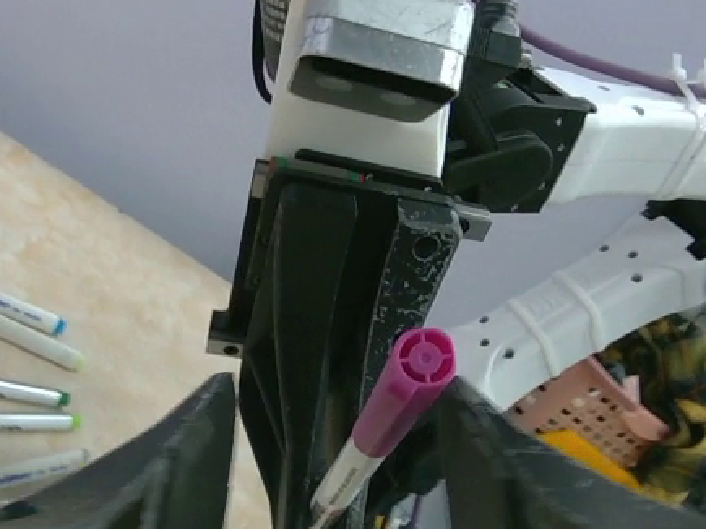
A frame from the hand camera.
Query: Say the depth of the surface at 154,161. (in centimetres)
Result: That's 67.4 centimetres.
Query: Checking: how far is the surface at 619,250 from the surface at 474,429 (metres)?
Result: 0.393 metres or so.
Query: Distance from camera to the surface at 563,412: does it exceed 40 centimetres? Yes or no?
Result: Yes.
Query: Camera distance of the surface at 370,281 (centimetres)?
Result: It's 20.3 centimetres away.
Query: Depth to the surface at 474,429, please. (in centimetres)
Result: Roughly 10.7 centimetres.
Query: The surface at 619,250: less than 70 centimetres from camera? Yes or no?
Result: Yes.
